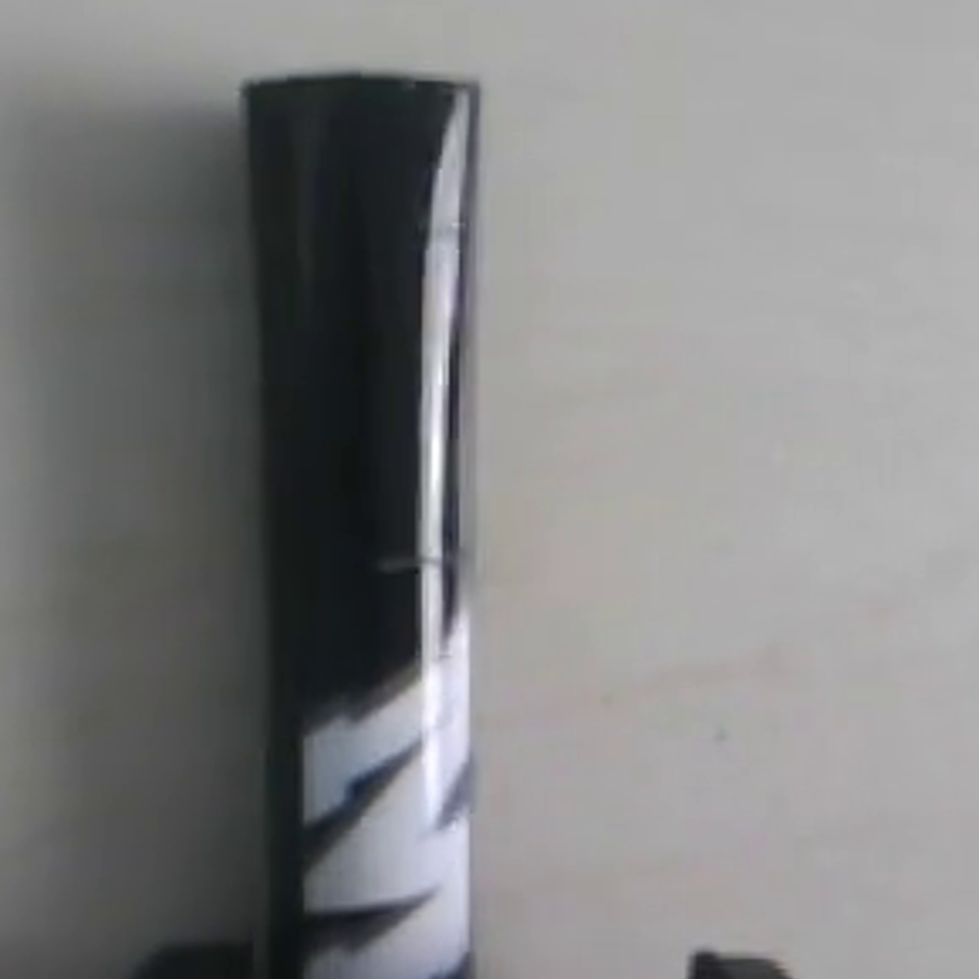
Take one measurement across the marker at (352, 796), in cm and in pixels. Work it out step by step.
Actual size ≈ 1.3 cm
Opposite edges: (268, 796), (470, 796)
Size in pixels = 470 - 268 = 202 px
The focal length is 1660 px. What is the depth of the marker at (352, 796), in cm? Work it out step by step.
Distance from the camera = focal length · actual size / size in pixels = 1660 · 1.3 / 202 = 10.7 cm
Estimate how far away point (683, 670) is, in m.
0.127
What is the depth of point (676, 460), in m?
0.125
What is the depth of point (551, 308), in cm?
12.1
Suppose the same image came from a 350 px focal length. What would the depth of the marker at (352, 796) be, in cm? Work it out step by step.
Distance from the camera = focal length · actual size / size in pixels = 350 · 1.3 / 202 = 2.3 cm
